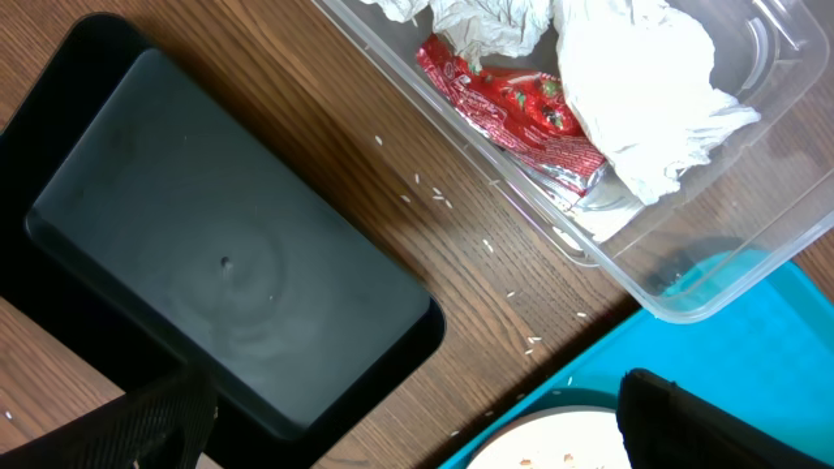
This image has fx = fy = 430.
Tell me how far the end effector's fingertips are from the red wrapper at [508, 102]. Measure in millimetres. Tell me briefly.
184 mm away.
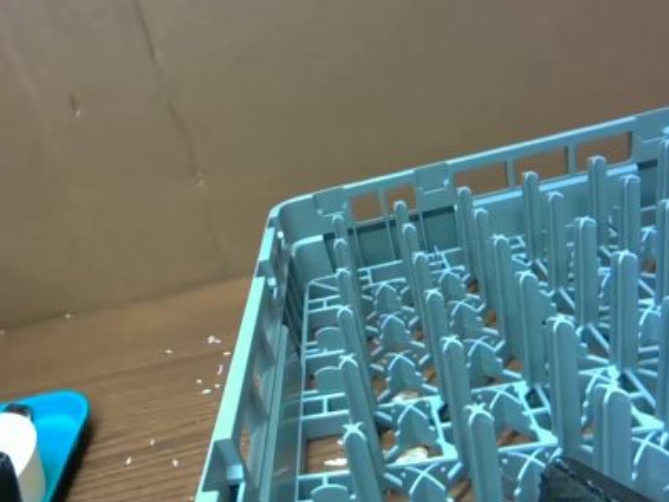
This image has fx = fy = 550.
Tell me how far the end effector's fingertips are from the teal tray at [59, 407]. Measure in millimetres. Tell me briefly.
428 mm away.
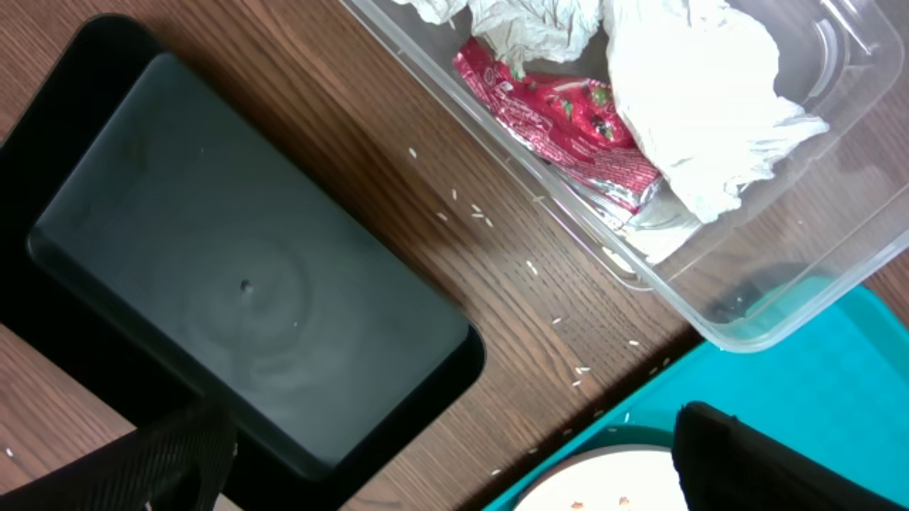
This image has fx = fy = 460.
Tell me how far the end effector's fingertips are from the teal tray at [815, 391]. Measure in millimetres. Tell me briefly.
305 mm away.
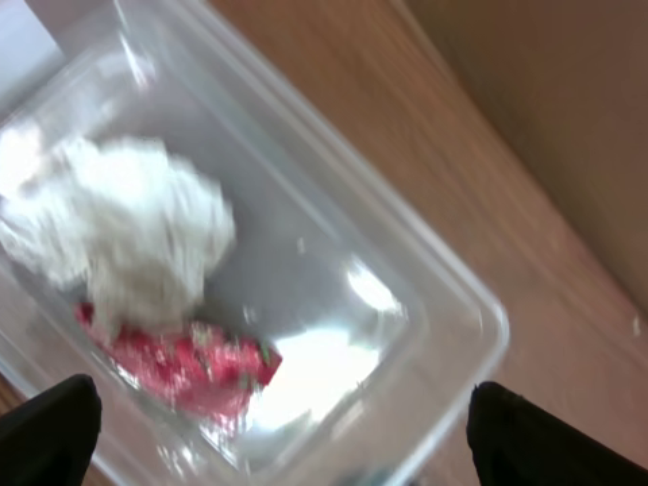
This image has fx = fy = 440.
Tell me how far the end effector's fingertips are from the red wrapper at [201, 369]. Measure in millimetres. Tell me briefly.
200 mm away.
